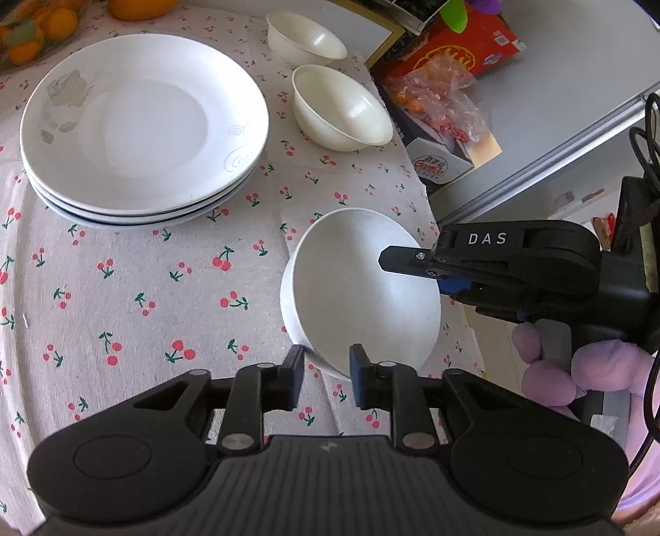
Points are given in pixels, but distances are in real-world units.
Query: From the spot at [194, 265], how far is the spot at [458, 237]?
Result: 15.3 centimeters
Query: Next: depth of the spot at [504, 191] minus depth of the spot at [348, 314].
Result: 47.8 centimeters
Query: What distance is the spot at [276, 78] from the camera at?
Result: 28.6 centimeters
